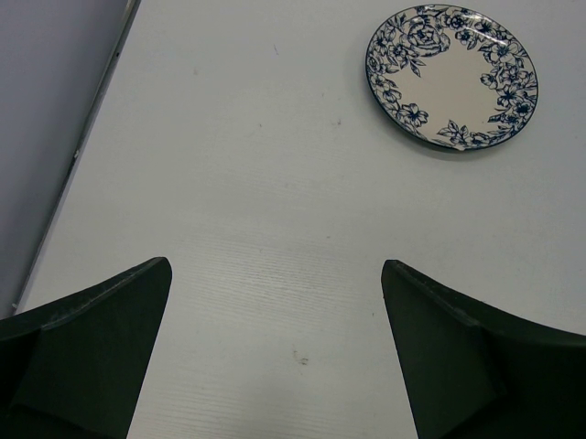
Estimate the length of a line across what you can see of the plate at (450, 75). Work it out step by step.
Real size ≈ 21.2 cm
Edge pixels: (373, 37), (531, 116)
Apparent size = √((531 - 373)² + (116 - 37)²) = 177 px
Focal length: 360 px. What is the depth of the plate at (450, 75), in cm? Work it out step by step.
Depth = focal length · real size / apparent size = 360 · 21.2 / 177 = 43.1 cm
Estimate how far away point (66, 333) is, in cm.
8.1
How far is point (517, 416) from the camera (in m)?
0.065
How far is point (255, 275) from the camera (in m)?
0.366
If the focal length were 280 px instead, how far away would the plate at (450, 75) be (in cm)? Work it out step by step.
Depth = focal length · real size / apparent size = 280 · 21.2 / 177 = 33.5 cm
